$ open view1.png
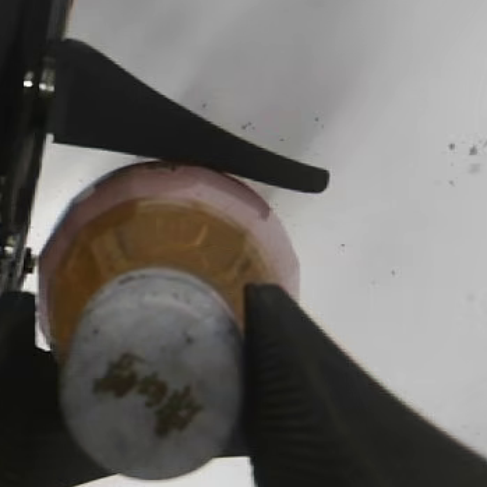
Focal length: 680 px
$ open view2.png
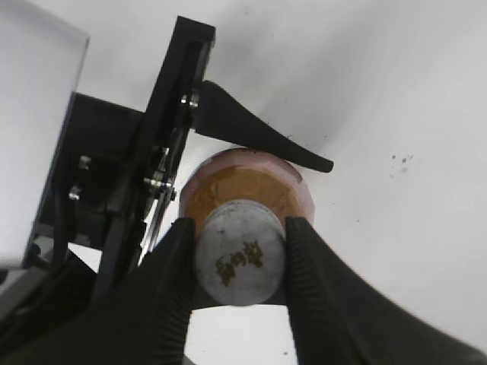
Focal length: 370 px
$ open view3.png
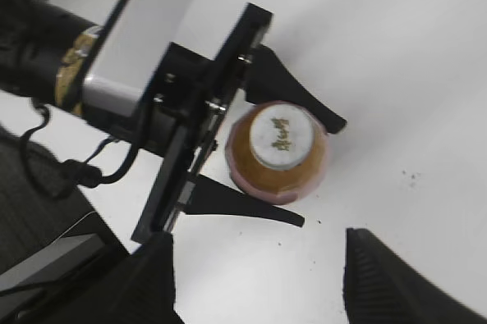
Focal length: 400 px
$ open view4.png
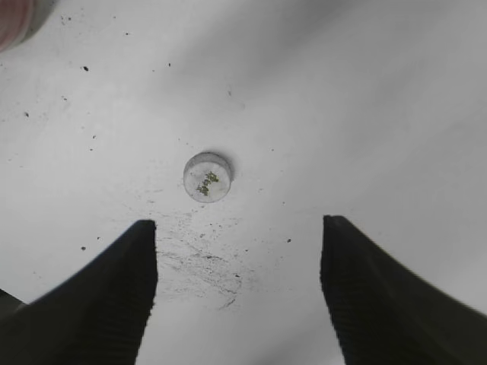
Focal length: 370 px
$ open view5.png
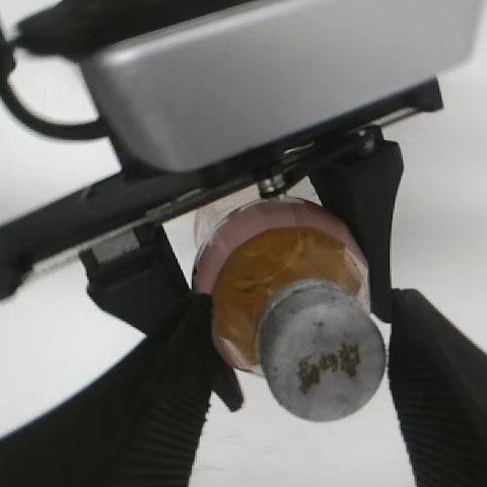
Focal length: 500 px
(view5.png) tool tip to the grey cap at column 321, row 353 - 1 centimetre.
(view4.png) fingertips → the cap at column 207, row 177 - 10 centimetres.
